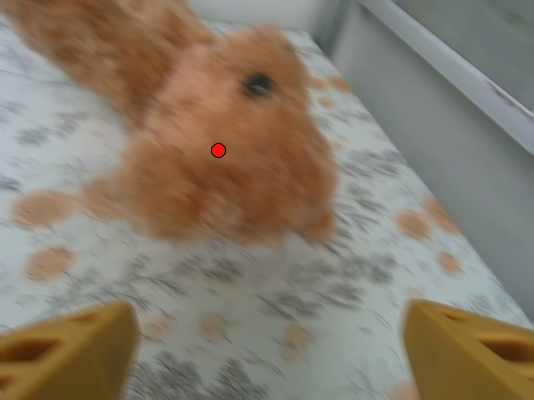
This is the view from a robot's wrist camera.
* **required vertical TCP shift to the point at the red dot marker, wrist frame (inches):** up by 1.0
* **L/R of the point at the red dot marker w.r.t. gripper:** left
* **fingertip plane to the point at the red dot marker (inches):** 2.9
